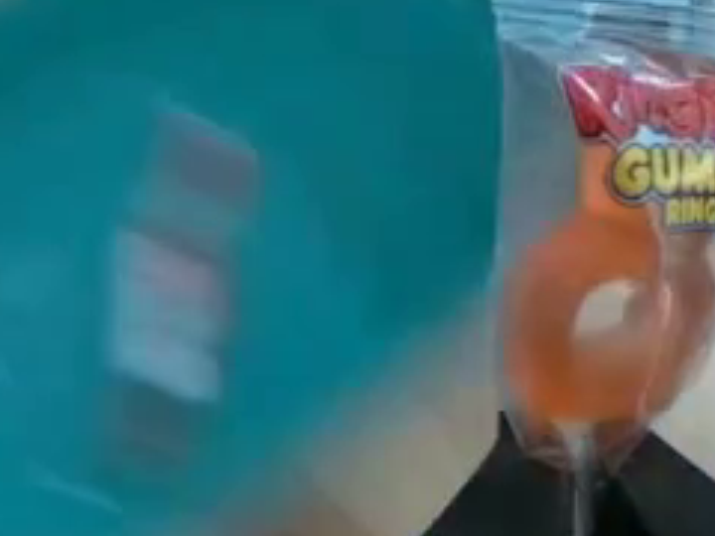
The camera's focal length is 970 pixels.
The spot at pixel (656, 474) and the spot at pixel (445, 394): which is further from the camera? The spot at pixel (445, 394), I'd say.
The spot at pixel (189, 311) and the spot at pixel (698, 105): which is further from the camera? The spot at pixel (189, 311), I'd say.
The spot at pixel (567, 281) and the spot at pixel (391, 215): which is further from the camera? The spot at pixel (391, 215), I'd say.
How far does the camera sit from the spot at pixel (650, 361) (metres)? Maybe 0.091 m.
Determine the distance from the spot at pixel (698, 105) to the spot at pixel (656, 474). Answer in metres. Looks like 0.034 m.
